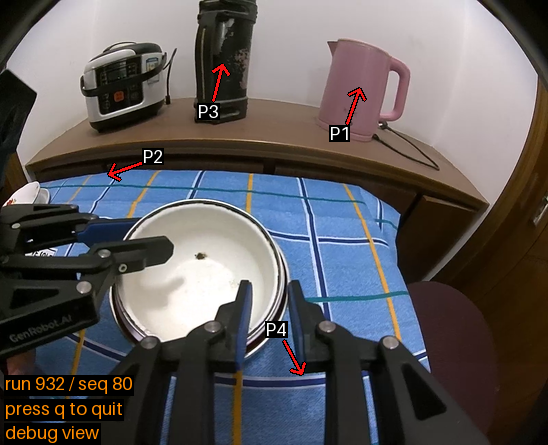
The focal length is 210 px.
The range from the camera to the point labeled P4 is 140 millimetres.
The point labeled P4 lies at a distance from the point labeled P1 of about 475 millimetres.
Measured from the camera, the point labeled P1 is 323 millimetres away.
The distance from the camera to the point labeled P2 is 290 millimetres.
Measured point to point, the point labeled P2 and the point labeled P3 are 285 millimetres apart.
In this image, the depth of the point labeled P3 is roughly 279 millimetres.
